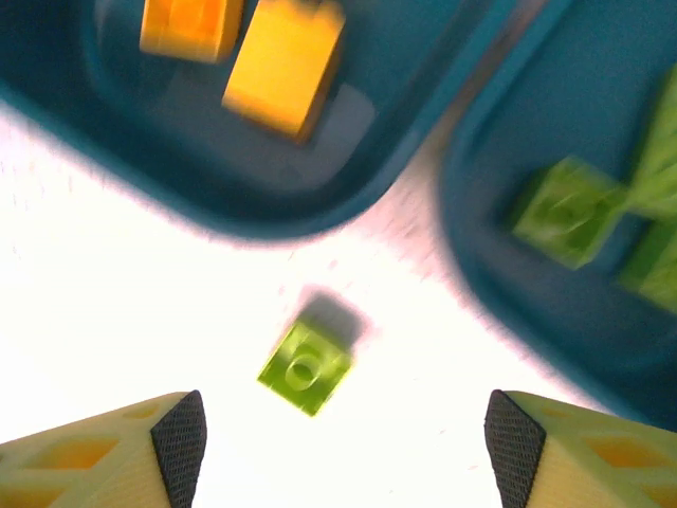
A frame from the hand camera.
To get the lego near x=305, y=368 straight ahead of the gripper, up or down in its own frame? down
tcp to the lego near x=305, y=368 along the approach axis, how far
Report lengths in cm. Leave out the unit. 7.1
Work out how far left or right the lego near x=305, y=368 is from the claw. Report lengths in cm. left 1.7
